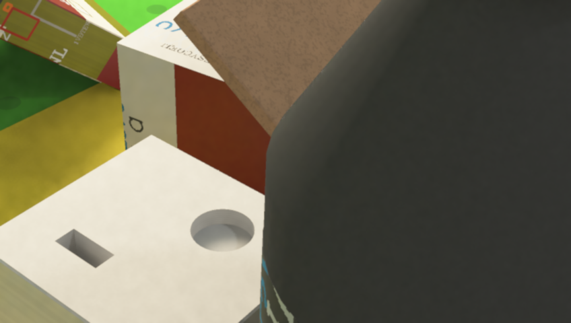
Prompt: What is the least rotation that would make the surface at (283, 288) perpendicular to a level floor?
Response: 0°.

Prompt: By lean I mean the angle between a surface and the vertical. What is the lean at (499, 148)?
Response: 30°.

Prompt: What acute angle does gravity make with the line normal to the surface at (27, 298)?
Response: 90°.

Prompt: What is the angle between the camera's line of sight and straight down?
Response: 53°.

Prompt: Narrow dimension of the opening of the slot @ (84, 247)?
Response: 0.6cm.

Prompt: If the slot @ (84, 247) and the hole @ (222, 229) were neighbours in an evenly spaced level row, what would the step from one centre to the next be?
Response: 3.2cm.

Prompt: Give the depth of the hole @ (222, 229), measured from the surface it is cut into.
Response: 0.5cm.

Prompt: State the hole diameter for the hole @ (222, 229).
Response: 1.5cm.

